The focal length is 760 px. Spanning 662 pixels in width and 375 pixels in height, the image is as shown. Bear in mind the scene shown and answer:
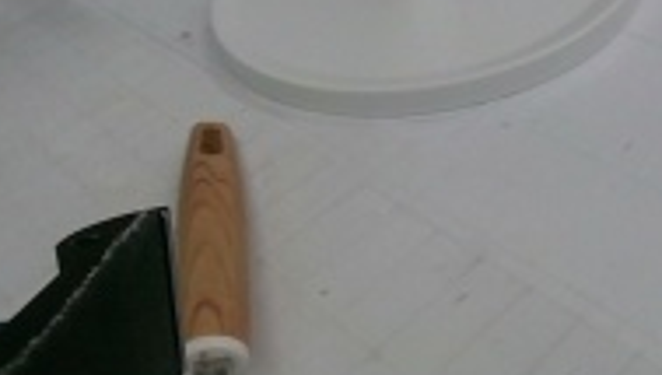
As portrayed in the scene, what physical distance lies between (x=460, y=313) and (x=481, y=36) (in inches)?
5.13

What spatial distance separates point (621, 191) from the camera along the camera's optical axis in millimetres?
238

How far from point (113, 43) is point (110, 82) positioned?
3.7 cm

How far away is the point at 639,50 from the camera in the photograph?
298 mm

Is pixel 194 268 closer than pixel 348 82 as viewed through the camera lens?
Yes

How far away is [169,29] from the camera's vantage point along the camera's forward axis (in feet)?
1.297

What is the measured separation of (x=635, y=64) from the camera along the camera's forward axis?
0.952 feet

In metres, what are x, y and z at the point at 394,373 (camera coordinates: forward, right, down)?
(0.207, 0.018, 0.051)

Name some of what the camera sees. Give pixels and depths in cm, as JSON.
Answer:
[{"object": "whisk", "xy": [211, 324], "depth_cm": 21.4}]

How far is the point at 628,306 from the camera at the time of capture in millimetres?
205

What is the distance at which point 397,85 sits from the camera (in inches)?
11.49

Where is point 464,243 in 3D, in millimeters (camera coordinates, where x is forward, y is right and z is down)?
(240, 43, 18)

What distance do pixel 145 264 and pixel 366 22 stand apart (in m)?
0.254

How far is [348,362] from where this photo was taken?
21.3cm

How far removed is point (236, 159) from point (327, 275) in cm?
6.9

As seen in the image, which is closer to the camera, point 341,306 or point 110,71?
point 341,306

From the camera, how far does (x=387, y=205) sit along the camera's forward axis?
0.855 feet

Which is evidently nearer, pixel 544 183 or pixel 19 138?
pixel 544 183
